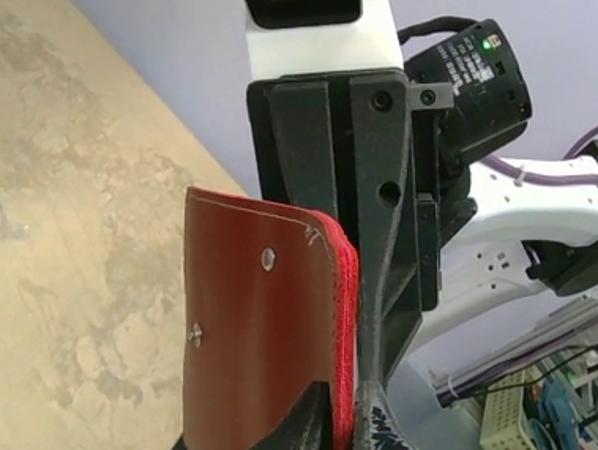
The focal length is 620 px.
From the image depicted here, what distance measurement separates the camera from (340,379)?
0.122 metres

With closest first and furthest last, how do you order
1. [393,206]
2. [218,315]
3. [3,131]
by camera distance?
[218,315]
[393,206]
[3,131]

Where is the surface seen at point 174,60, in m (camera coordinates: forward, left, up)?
(0.918, 0.171, 0.227)

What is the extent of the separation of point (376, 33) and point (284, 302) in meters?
0.125

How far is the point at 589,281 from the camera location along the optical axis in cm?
53.6

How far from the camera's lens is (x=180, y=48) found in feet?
2.983

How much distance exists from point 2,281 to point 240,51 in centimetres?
46.0

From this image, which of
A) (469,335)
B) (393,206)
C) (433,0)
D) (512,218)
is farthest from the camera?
(469,335)

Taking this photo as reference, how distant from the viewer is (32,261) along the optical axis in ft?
1.993

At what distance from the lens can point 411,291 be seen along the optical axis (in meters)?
0.254

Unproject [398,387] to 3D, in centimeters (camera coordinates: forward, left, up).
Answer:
(91.5, -15.2, -24.9)

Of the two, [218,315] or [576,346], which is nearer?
[218,315]

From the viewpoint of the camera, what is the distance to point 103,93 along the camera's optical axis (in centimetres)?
82.5

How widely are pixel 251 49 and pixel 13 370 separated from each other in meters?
0.406

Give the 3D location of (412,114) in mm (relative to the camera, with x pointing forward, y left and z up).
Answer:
(247, -46, 44)

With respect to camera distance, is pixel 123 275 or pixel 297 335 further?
pixel 123 275

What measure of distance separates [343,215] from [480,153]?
0.152 m

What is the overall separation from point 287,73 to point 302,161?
0.037 metres

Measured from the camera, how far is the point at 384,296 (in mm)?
227

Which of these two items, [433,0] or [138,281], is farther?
[433,0]

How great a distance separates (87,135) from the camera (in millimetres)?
759

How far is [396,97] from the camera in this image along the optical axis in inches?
8.74

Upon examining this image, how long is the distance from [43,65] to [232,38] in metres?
0.241
